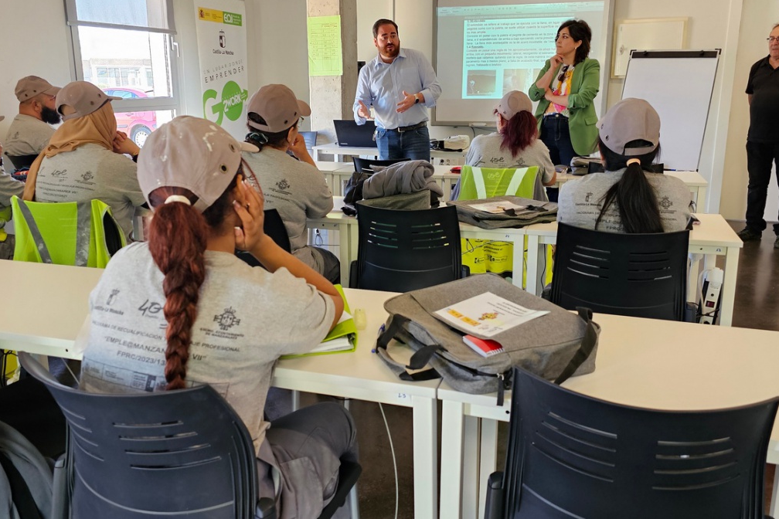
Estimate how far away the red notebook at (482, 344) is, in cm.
129.1
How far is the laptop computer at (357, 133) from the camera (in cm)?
523.4
